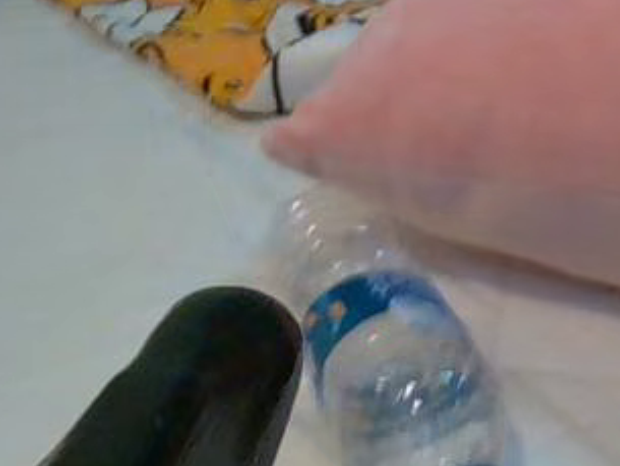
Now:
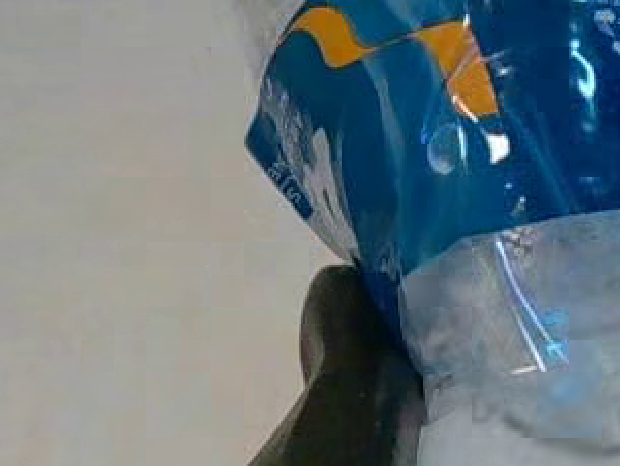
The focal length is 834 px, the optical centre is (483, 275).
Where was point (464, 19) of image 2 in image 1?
moved
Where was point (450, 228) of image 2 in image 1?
moved
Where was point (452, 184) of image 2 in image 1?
moved
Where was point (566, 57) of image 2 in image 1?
moved
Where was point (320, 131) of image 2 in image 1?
moved
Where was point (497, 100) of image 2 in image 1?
moved
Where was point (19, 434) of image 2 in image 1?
out of view
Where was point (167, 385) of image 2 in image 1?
out of view
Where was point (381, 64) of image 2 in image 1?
moved
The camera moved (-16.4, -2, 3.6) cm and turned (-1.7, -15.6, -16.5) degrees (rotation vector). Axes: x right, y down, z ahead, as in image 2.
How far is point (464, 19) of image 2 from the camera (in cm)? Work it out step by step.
In image 1: it moved, so can't triangulate
Depth ≈ 9.3 cm
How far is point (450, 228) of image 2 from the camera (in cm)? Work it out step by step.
In image 1: it moved, so can't triangulate
Depth ≈ 9.1 cm
